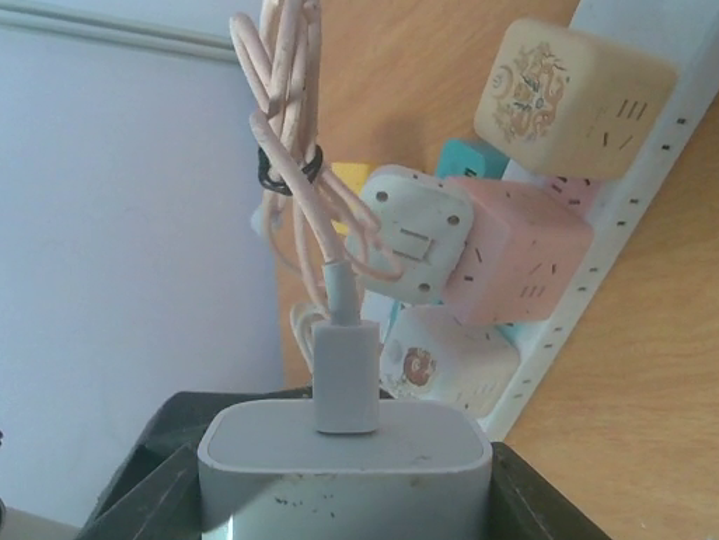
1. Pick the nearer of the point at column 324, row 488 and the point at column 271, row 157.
point at column 324, row 488
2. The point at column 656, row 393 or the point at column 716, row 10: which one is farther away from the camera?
point at column 656, row 393
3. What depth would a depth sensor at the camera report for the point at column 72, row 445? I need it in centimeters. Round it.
65
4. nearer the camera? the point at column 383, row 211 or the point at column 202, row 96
point at column 383, row 211
